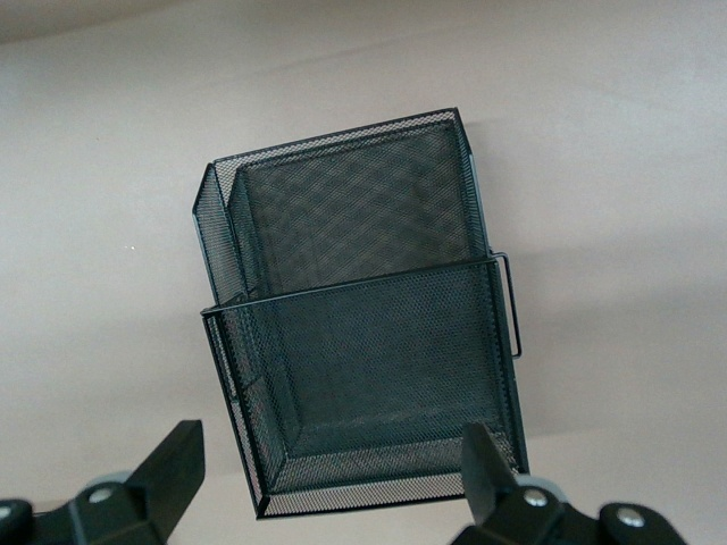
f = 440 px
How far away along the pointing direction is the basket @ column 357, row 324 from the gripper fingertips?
0.347m
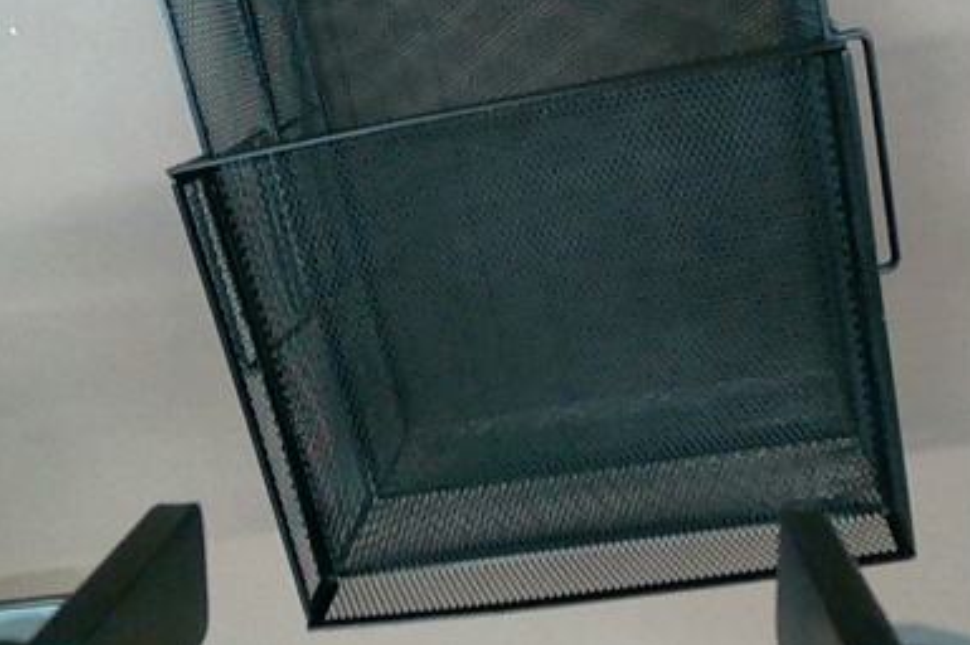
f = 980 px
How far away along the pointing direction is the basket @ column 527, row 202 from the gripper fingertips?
0.343m
